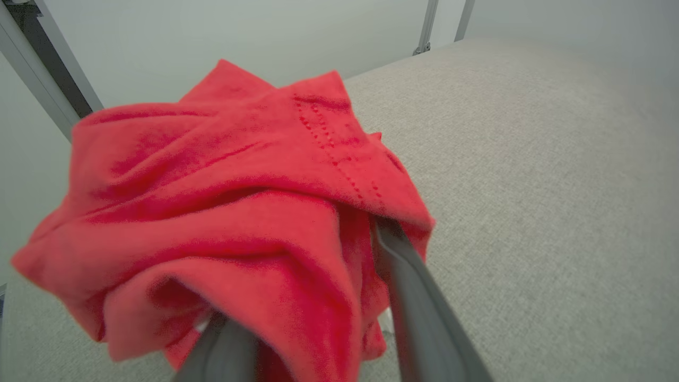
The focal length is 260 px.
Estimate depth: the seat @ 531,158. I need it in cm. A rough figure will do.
27 centimetres
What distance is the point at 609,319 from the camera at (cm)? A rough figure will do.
16 centimetres
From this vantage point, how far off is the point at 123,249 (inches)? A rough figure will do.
3 inches
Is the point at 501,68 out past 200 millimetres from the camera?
Yes
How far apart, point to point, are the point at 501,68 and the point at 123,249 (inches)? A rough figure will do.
23 inches
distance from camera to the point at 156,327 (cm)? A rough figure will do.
8 centimetres
